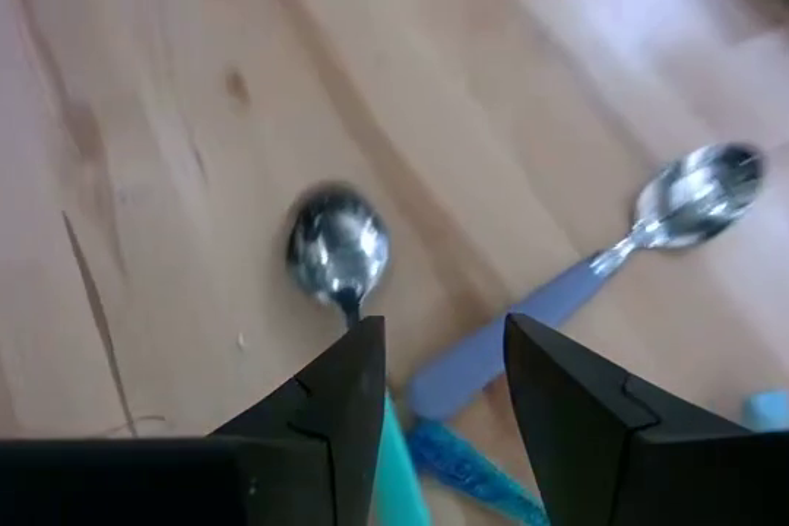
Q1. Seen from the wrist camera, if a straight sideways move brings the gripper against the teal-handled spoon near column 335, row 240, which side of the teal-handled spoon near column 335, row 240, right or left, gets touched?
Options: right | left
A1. right

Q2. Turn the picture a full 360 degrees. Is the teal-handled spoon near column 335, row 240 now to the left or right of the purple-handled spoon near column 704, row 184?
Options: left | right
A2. left

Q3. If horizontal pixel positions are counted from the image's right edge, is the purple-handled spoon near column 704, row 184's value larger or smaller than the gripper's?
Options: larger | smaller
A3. smaller

